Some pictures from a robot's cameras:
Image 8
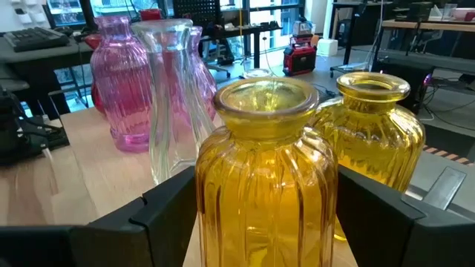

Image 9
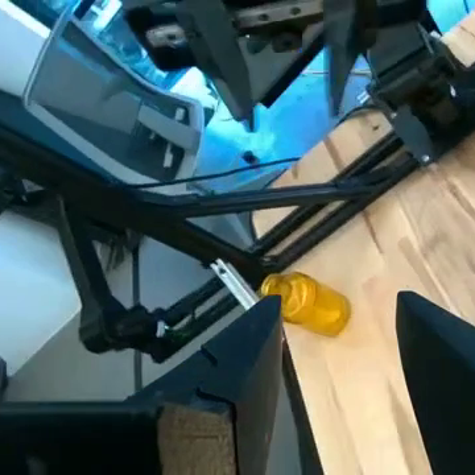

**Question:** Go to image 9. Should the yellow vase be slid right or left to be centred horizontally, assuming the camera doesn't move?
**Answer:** left

